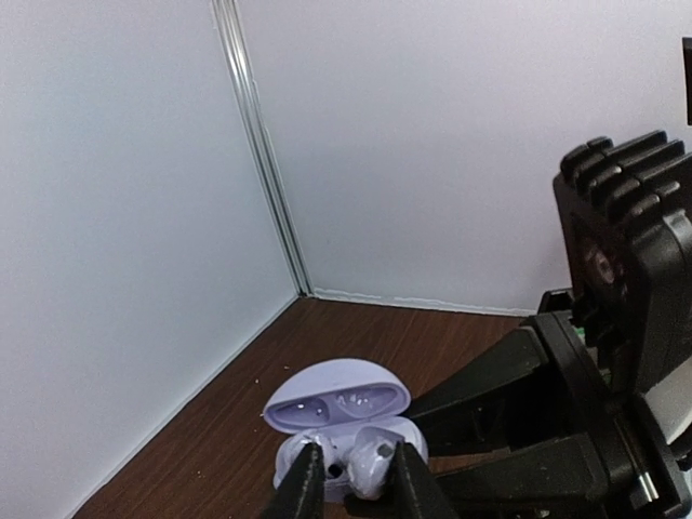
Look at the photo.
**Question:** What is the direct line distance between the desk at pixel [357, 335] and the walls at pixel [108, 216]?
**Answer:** 19.0 inches

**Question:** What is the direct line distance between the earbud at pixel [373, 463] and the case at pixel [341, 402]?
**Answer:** 0.9 inches

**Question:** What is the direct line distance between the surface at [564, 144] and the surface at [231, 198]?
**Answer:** 24.7 inches

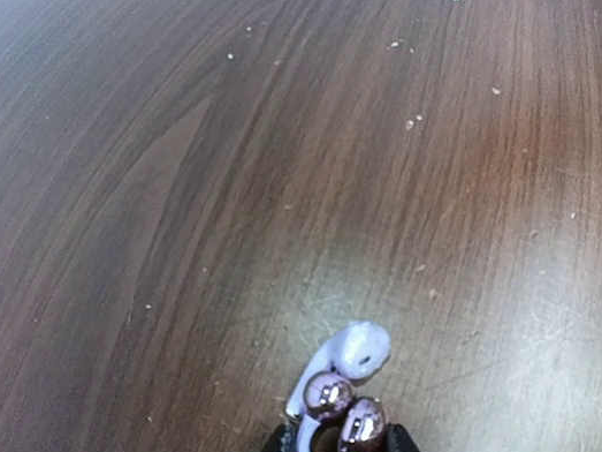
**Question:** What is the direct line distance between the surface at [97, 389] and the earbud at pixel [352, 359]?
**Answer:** 3.4 inches

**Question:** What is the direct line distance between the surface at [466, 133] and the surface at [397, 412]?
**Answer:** 3.9 inches

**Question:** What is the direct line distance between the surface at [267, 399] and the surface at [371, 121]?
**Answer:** 4.0 inches

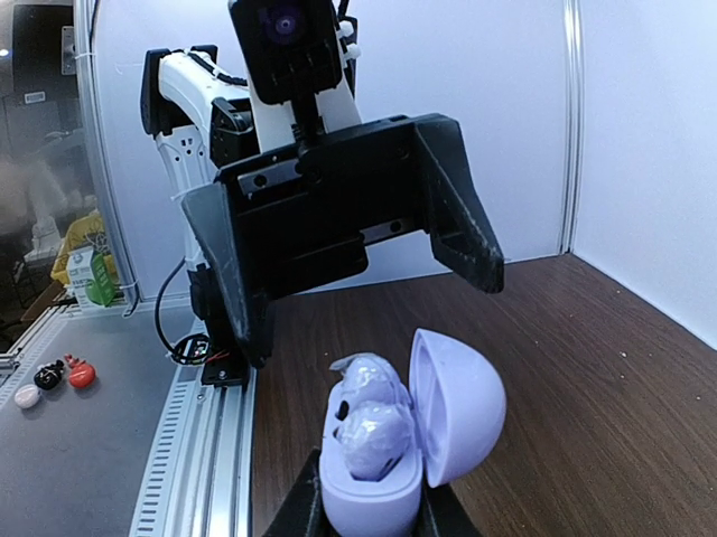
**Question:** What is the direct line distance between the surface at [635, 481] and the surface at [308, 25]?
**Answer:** 18.2 inches

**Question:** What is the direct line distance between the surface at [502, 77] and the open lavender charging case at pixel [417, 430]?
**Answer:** 31.0 inches

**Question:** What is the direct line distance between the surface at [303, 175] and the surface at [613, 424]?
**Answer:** 17.4 inches

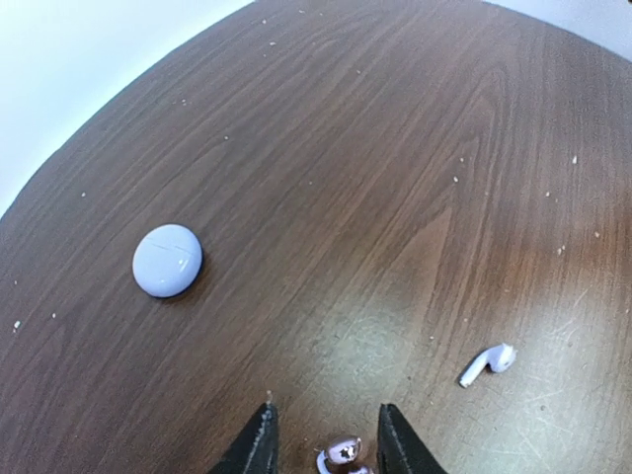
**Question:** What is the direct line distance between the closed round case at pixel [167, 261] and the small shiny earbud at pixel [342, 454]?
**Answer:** 5.9 inches

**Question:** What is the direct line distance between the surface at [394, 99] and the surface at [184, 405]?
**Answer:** 11.4 inches

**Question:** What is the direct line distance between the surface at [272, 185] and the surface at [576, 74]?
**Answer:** 15.6 inches

